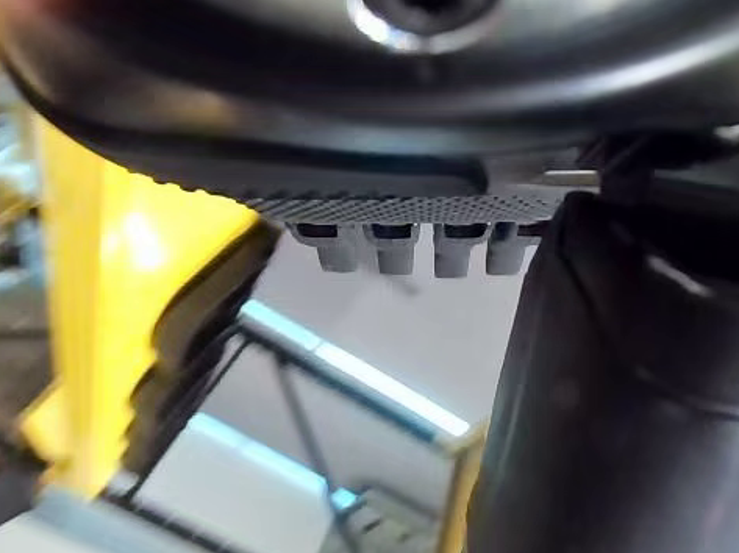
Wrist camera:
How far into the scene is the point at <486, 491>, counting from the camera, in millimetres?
~66 millimetres.
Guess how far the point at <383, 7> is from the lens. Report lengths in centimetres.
~4.3 centimetres.
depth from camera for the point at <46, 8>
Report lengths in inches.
~1.9 inches.
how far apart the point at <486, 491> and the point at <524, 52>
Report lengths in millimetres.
~57 millimetres.
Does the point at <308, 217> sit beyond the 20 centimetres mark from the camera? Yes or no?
No.
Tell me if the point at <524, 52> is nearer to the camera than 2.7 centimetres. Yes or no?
No.
